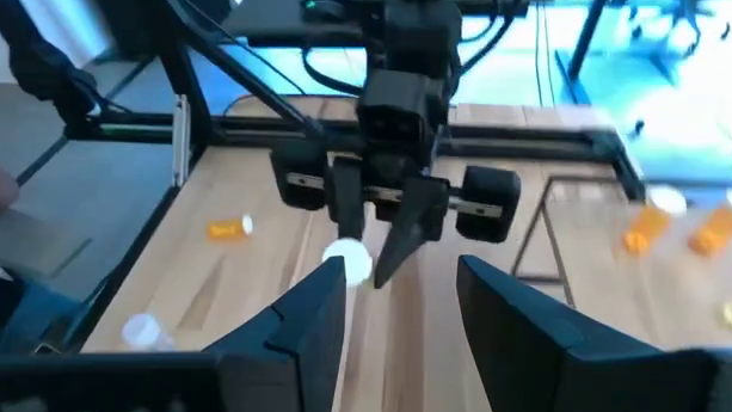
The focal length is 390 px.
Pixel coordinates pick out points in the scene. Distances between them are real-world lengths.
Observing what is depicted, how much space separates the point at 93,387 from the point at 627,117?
2710 millimetres

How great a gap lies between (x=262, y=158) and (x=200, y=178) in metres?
0.11

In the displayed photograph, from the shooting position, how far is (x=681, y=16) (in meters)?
2.84

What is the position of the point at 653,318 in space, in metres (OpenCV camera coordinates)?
(0.233, 0.091, 0.308)

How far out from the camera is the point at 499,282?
85mm

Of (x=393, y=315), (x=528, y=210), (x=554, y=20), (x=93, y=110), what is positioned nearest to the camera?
(x=393, y=315)

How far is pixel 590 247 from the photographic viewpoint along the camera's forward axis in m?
0.36

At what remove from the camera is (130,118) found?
2.482 ft

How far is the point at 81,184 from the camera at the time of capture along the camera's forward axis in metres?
1.76

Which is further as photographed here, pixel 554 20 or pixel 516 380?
pixel 554 20

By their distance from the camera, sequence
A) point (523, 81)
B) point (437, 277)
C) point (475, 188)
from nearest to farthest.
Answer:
point (475, 188) < point (437, 277) < point (523, 81)

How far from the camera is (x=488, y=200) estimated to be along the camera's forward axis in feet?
0.90

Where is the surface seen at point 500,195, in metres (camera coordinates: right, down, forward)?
(0.094, -0.008, 0.269)

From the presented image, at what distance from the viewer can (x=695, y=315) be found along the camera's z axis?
307 millimetres

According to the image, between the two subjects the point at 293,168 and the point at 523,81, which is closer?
the point at 293,168

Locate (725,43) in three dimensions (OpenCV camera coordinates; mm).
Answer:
(2633, -1190, 2780)

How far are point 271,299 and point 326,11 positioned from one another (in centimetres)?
74.6

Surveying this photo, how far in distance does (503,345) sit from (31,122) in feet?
9.22

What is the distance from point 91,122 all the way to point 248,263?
18.21 inches

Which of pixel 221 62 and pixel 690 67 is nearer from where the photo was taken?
pixel 221 62

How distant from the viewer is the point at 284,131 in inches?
28.37

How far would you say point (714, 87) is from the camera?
2.39m

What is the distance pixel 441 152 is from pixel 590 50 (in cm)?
276.6
